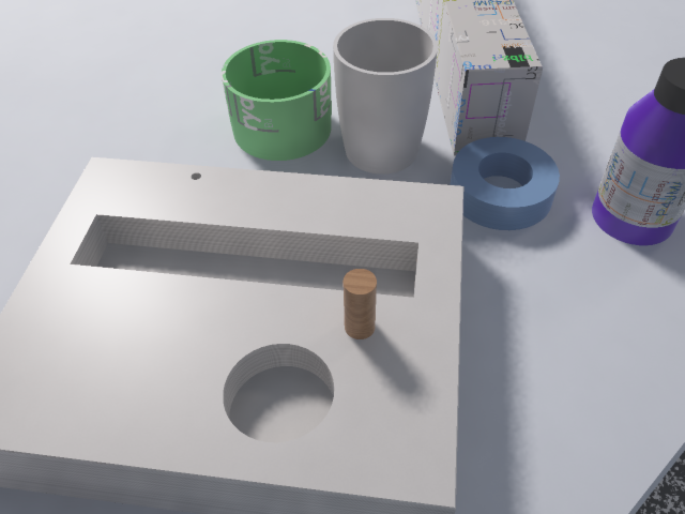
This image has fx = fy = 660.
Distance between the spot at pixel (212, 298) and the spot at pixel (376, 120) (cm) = 14.8
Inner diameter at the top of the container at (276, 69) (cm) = 6.4
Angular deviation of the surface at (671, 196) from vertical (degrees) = 0
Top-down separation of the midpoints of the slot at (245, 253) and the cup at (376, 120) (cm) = 14.5
